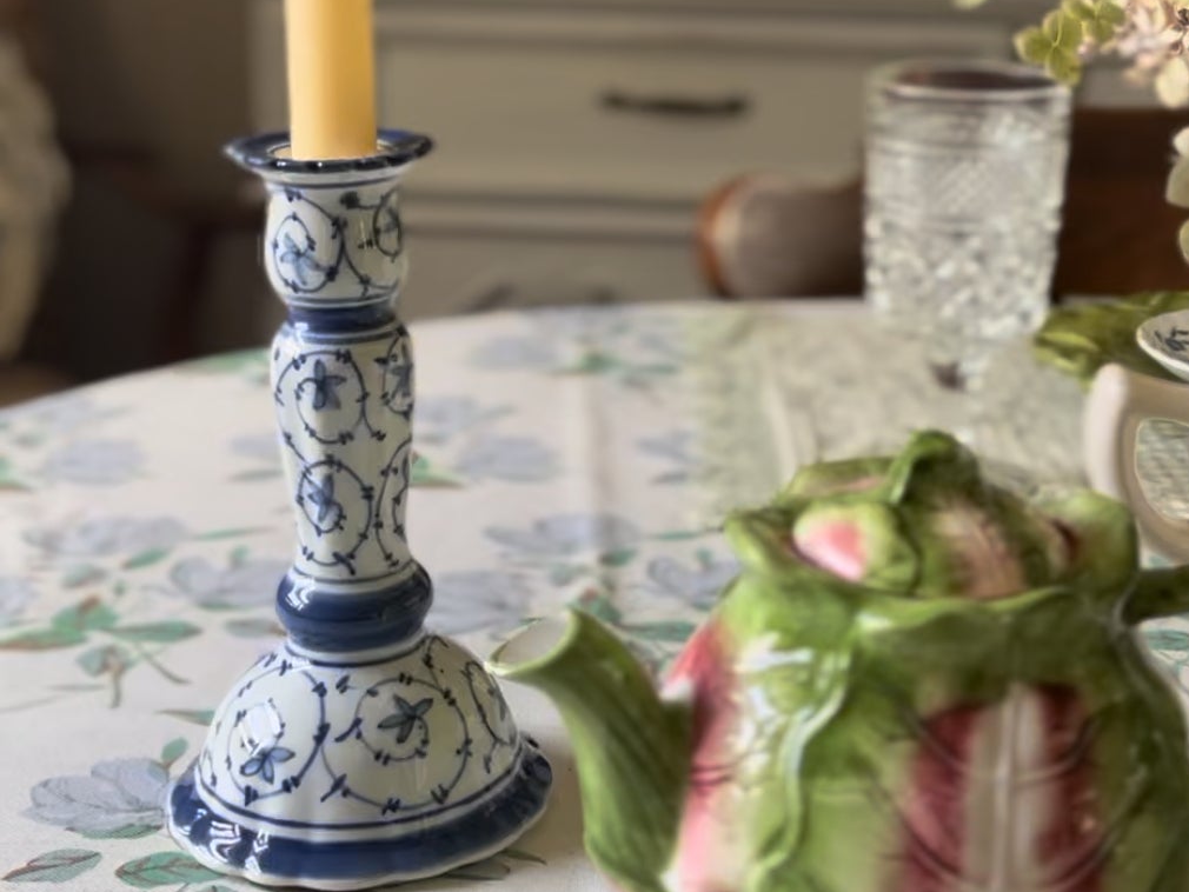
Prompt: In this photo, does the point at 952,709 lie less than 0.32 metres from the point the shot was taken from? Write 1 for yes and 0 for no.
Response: 0

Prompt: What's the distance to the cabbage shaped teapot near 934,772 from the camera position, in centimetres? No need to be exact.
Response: 73 centimetres from the camera.

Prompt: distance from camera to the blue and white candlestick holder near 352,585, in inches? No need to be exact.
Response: Depth: 34 inches.

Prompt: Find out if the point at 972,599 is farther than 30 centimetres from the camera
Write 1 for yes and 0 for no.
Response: 1

